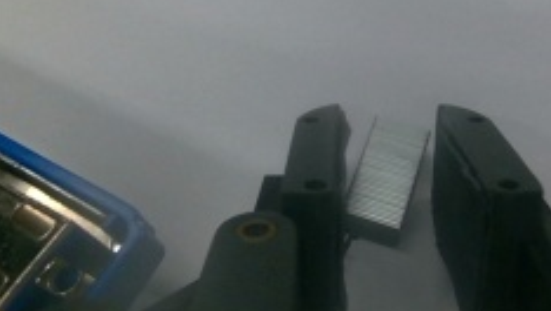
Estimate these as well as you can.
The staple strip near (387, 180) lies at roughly 90 millimetres from the camera.
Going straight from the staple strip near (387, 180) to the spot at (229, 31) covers 67 millimetres.
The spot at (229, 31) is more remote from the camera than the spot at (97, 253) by 59 millimetres.
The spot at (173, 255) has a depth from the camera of 107 millimetres.
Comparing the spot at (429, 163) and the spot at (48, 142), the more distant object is the spot at (48, 142).
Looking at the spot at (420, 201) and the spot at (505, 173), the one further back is the spot at (420, 201).
